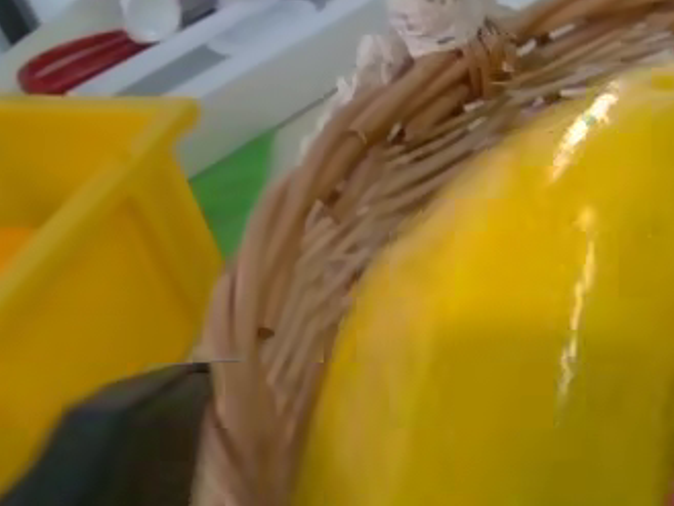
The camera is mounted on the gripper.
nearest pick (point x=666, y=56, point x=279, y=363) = point x=279, y=363
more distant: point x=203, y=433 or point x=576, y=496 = point x=203, y=433
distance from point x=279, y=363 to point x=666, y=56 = 4 inches
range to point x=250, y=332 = 5 inches
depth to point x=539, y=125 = 4 inches
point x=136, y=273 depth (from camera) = 10 inches
